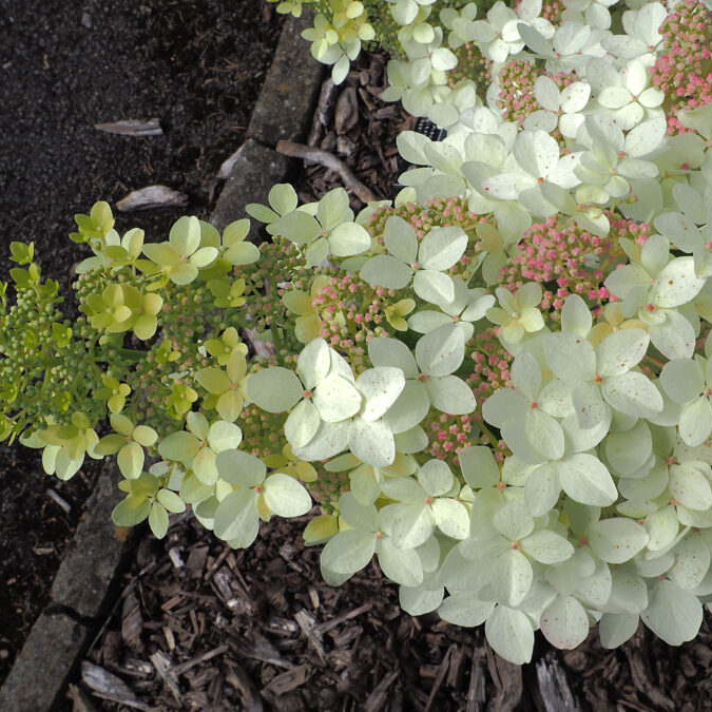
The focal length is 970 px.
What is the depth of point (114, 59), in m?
0.538
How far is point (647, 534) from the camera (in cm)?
24.2
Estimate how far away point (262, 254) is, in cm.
26.6
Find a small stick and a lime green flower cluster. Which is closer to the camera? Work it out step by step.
Small stick: at (328, 165), depth: about 49.1 cm
Lime green flower cluster: at (139, 370), depth: about 25.4 cm
Comparison: 25.4 < 49.1
Answer: lime green flower cluster
